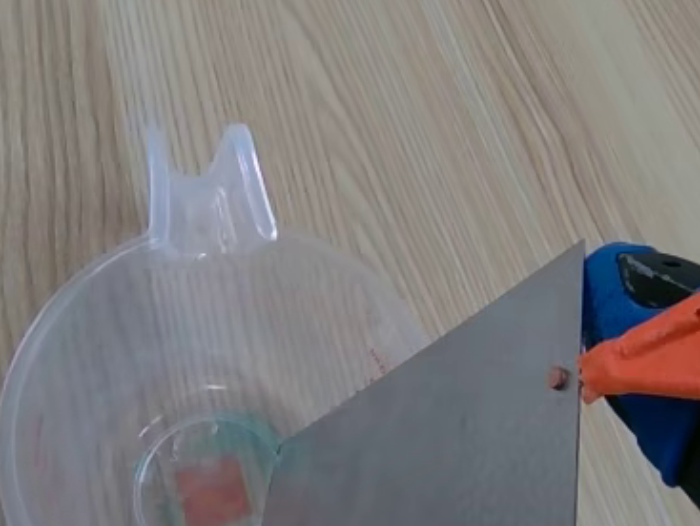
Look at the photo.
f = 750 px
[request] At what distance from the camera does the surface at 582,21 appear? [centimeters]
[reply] about 36.6 centimeters
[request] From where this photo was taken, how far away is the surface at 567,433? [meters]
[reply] about 0.087 meters
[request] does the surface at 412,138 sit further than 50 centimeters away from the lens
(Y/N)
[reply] N
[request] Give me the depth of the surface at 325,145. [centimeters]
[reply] about 30.2 centimeters
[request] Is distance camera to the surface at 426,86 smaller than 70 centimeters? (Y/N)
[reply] Y
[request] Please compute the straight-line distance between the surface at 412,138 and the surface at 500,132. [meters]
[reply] about 0.041 meters
